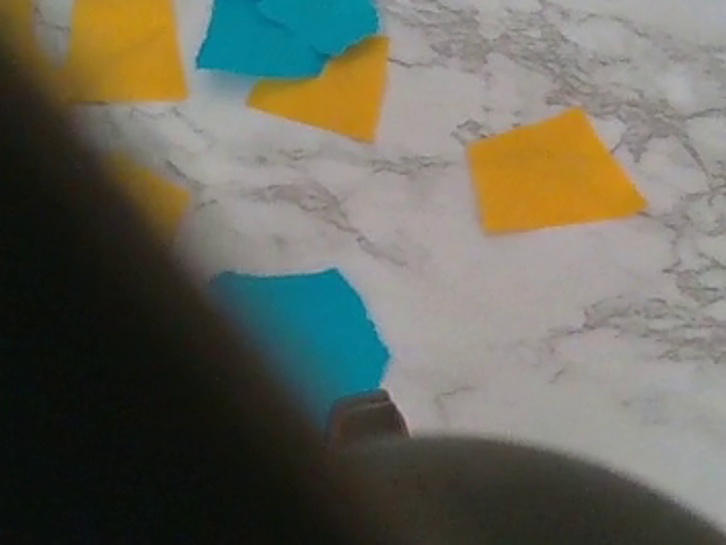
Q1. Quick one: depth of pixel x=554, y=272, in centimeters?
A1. 29

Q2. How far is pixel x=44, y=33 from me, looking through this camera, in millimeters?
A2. 343

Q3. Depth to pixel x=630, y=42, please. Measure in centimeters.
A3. 33

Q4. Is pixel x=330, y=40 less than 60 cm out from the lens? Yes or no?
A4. Yes

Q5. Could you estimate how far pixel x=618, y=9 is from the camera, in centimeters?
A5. 34

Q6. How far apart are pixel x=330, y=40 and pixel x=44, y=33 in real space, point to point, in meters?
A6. 0.12

